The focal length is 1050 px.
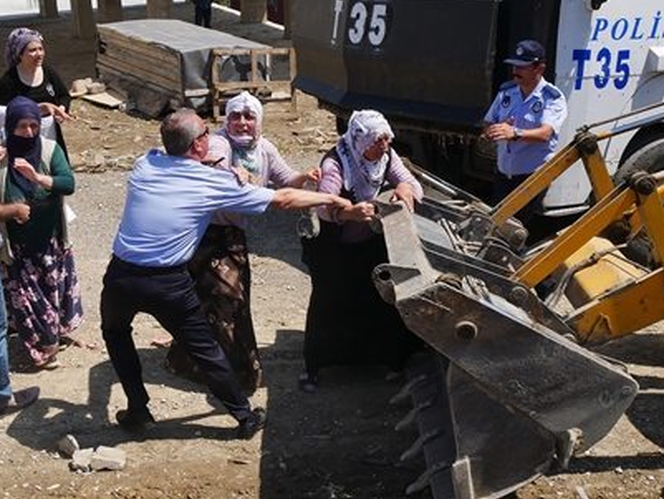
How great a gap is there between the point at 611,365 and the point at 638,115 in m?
2.28

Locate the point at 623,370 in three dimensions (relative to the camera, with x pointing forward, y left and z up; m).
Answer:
(3.85, -1.06, -0.44)

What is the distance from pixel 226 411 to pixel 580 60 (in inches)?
110

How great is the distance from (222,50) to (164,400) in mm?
7517

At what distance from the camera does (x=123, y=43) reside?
1336cm

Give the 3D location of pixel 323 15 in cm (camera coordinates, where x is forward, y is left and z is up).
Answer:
(703, 6, 157)

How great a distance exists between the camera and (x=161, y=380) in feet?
18.1

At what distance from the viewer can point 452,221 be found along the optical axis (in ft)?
16.4

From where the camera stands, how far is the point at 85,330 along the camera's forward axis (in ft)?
20.2

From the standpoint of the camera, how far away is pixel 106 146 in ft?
37.1

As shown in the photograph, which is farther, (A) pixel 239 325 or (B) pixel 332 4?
(B) pixel 332 4

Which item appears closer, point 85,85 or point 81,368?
point 81,368

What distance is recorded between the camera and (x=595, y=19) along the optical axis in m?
5.93

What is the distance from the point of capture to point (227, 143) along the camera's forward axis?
5.10m

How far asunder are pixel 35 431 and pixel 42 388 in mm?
487

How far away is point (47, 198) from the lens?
5.40 metres

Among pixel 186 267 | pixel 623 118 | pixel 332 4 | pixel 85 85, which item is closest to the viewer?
pixel 186 267

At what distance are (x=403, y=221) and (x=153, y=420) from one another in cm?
158

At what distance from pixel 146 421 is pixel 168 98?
7.97 metres

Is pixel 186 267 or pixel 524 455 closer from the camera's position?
pixel 524 455

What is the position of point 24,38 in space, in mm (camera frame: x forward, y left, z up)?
(5852, 1729, 1180)

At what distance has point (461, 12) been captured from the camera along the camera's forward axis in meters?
5.93

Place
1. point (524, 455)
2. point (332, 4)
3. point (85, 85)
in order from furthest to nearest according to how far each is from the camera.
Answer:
1. point (85, 85)
2. point (332, 4)
3. point (524, 455)
